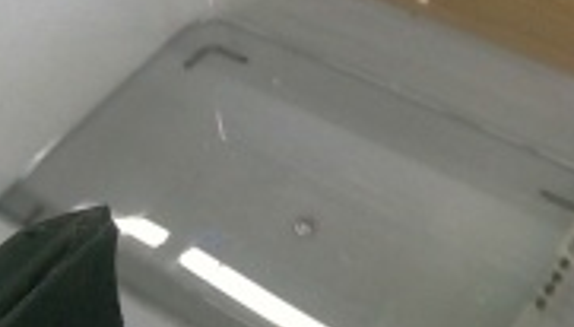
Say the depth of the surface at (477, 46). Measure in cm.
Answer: approximately 27.2 cm
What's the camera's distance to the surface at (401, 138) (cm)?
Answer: approximately 29.0 cm
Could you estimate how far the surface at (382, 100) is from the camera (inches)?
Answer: approximately 11.9 in
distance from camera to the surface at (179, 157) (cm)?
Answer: approximately 28.9 cm
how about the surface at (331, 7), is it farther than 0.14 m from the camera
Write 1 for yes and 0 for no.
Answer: 1
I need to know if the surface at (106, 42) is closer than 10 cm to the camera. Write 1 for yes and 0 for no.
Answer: 0
